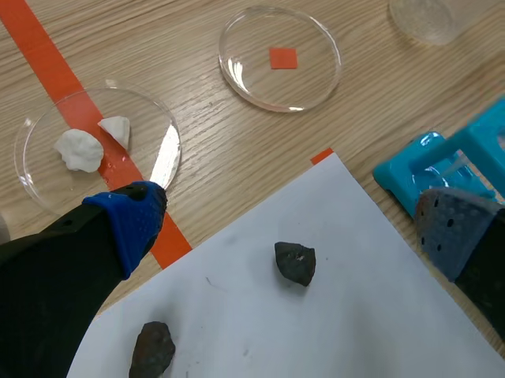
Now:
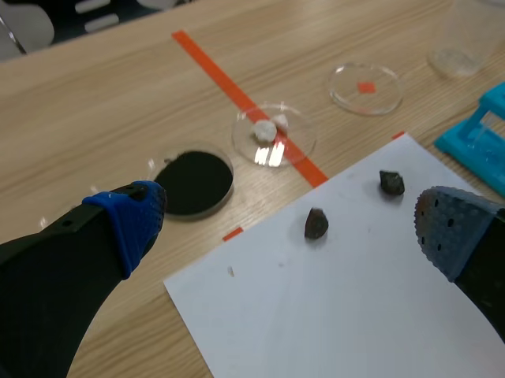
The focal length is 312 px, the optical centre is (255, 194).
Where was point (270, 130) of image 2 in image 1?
[88, 151]
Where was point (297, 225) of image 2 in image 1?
[122, 350]
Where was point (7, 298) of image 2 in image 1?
on the gripper
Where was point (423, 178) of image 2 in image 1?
[348, 240]
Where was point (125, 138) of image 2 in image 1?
out of view
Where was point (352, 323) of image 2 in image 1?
out of view
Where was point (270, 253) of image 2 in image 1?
out of view
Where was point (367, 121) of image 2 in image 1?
[275, 126]
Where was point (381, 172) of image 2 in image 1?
[278, 244]
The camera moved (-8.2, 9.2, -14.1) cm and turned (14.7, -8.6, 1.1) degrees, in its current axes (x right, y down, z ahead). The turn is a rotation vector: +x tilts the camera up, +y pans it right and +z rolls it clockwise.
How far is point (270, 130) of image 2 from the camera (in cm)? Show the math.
Match in image 1: (88, 151)
Lens distortion: small
With the camera's turn undone = (88, 151) rotated by (-14.7, 8.6, -1.1) degrees = (144, 234)
Parallax in x = 144 - 270 = -126 px
Pixels from centre = 144 - 255 = -111 px
Depth = (focal length * move right - pixels from centre * move ahead) / parallax = (312 * (-8.2) - (-111) * (-14.1)) / (-126) = (-2558.4 - 1565.1) / (-126) = -4123.5 / (-126) = 32.7 cm
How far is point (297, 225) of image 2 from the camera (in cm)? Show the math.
Match in image 1: (122, 350)
Lens distortion: small
With the camera's turn undone = (122, 350) rotated by (-14.7, 8.6, -1.1) degrees = (160, 457)
Parallax in y = 457 - 225 = 232 px
Pixels from centre = 457 - 194 = 263 px
Depth = (focal length * move down - pixels from centre * move ahead) / parallax = (312 * 9.2 - 263 * (-14.1)) / 232 = (2870.4 - (-3708.3)) / 232 = 6578.7 / 232 = 28.4 cm
